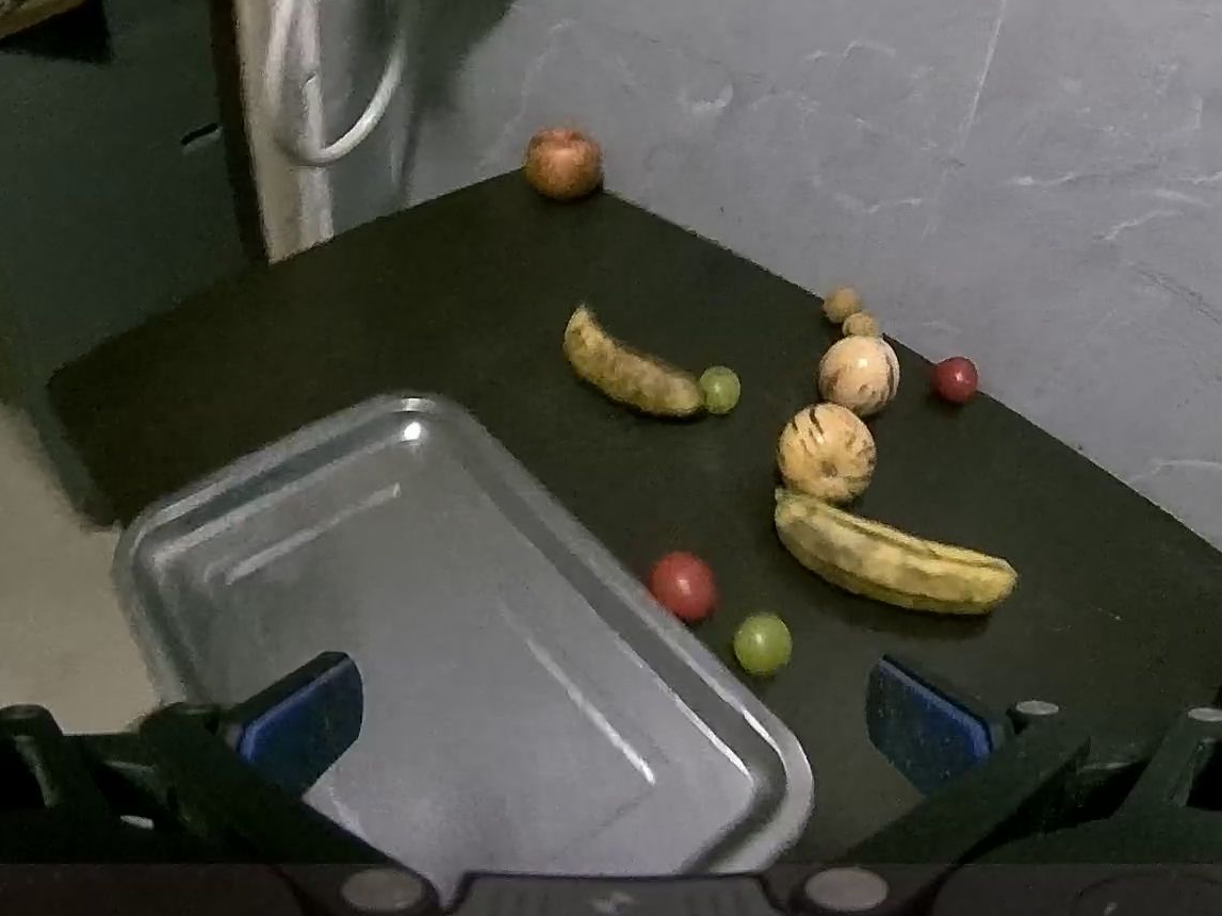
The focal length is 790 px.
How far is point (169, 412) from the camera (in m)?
0.422
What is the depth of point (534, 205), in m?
0.636
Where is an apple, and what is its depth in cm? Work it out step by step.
Position in the image: (563, 161)
Opposite edges: (523, 165), (603, 165)
Apparent size = 603 - 523 = 80 px
Real size: about 6.6 cm
Distance from the camera = focal length * real size / apparent size = 790 * 6.6 / 80 = 65.2 cm
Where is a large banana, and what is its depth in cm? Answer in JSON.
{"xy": [894, 562], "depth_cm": 36.1}
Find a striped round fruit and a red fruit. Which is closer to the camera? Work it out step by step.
Striped round fruit: pixel (825, 453), depth: about 39.4 cm
Red fruit: pixel (684, 586), depth: about 35.4 cm
Comparison: 35.4 < 39.4
Closer: red fruit
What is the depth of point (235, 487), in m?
0.375
